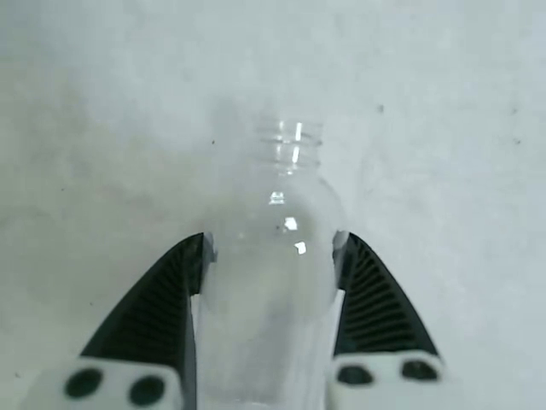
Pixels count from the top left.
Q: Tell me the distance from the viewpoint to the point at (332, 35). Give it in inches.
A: 5 in
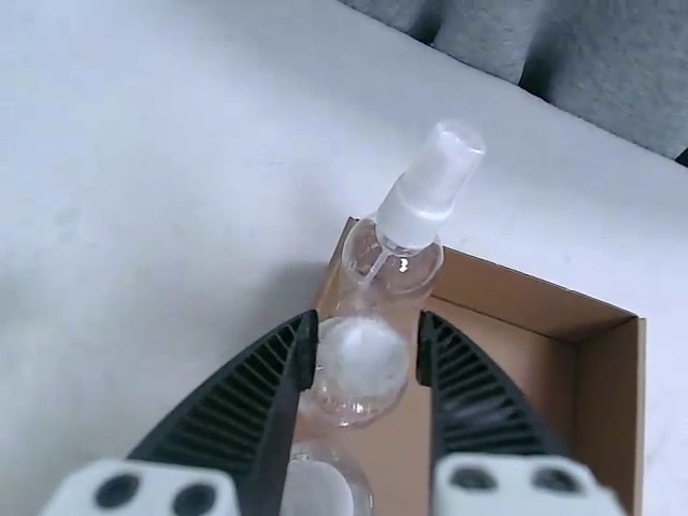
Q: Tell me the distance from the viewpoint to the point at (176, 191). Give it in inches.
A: 12 in
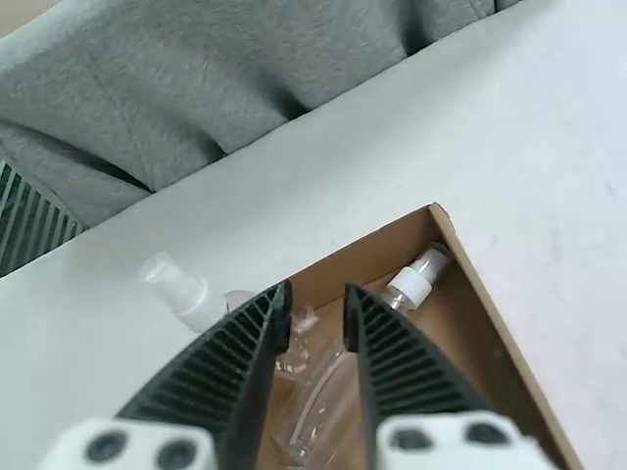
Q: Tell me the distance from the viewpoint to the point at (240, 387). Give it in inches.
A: 4 in
